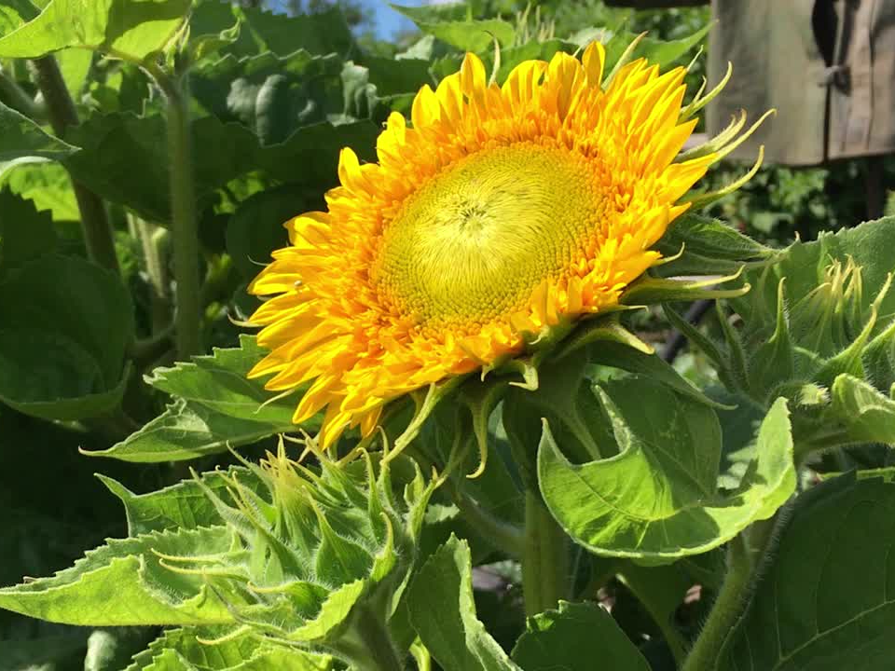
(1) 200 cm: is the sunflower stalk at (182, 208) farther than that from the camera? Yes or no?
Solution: No.
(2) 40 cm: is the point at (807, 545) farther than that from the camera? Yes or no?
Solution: Yes.
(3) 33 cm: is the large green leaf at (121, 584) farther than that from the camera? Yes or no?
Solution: Yes.
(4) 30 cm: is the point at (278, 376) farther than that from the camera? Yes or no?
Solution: Yes.
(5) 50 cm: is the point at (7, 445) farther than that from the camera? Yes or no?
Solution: Yes.
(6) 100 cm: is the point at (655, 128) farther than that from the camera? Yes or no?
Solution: No.
